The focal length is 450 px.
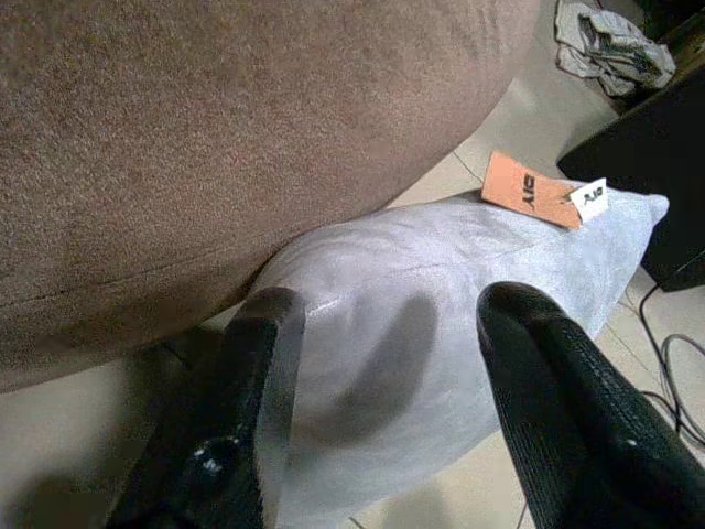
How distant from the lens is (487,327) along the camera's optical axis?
0.338ft

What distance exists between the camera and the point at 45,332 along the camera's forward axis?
6.16 inches

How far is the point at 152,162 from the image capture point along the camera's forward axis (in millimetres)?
130

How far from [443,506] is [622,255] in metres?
0.43

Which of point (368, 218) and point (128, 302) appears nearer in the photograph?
point (128, 302)

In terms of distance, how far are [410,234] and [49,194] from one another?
0.12 meters

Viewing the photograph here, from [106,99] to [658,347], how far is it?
1.04m

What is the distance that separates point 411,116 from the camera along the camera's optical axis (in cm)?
19.5

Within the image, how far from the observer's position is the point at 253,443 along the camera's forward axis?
2.46 inches

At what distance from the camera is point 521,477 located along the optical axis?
0.274 feet

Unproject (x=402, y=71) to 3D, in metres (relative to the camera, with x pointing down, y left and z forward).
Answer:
(-0.080, -0.021, 0.188)

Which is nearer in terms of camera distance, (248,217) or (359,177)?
(248,217)

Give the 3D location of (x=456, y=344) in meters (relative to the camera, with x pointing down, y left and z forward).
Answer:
(0.028, -0.036, 0.157)

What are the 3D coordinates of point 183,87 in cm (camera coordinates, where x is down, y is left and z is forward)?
(-5.1, 4.9, 13.1)

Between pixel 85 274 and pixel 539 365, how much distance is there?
0.426ft

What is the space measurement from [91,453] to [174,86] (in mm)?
394

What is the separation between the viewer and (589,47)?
1.13 metres

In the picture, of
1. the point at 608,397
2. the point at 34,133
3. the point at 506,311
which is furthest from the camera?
the point at 34,133

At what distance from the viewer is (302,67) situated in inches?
6.10

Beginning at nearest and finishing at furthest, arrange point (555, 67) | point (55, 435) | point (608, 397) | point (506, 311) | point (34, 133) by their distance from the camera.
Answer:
point (608, 397) < point (506, 311) < point (34, 133) < point (55, 435) < point (555, 67)

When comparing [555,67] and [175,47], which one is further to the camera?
[555,67]

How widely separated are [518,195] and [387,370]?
0.12 metres

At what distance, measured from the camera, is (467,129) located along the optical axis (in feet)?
0.80
